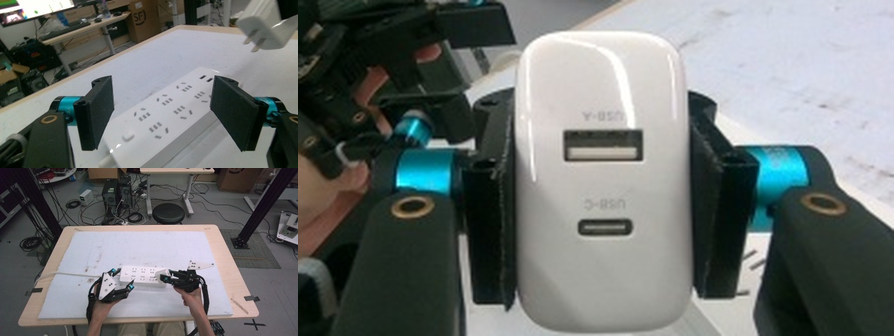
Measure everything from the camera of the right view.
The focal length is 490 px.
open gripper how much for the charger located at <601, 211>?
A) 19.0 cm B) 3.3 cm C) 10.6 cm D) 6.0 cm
B)
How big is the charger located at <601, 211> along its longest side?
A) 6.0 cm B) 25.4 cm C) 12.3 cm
A)
